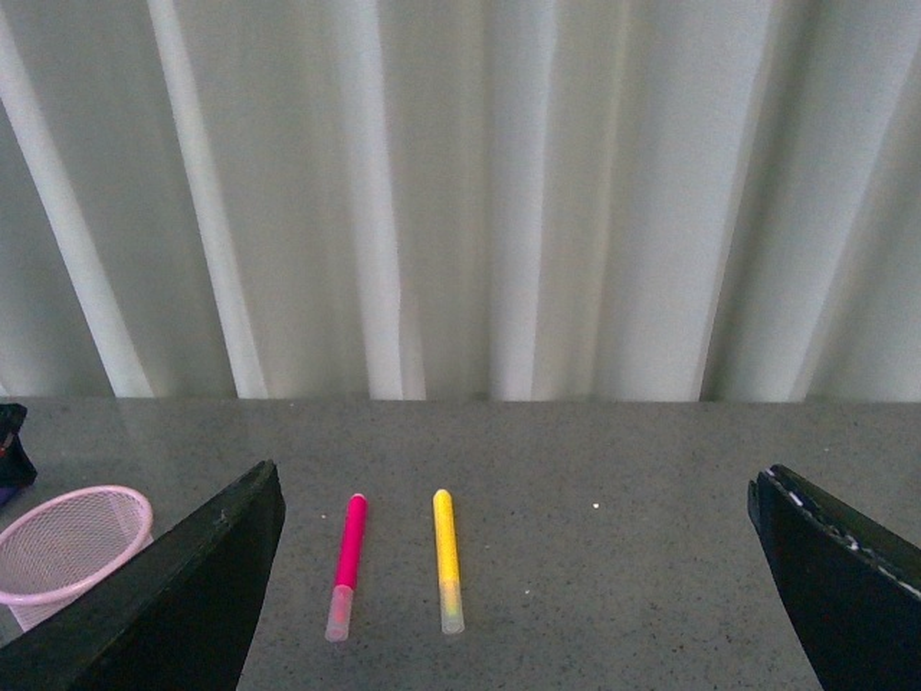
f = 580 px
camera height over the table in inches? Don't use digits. fourteen inches
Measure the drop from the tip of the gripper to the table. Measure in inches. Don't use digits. twelve inches
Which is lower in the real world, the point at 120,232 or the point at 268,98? the point at 120,232
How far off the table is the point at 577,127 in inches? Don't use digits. twelve inches
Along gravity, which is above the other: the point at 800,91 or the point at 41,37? the point at 41,37
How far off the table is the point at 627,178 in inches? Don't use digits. ten inches
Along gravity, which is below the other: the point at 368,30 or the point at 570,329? the point at 570,329
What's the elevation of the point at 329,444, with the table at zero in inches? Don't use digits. zero inches
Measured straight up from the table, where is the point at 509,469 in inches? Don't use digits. zero inches
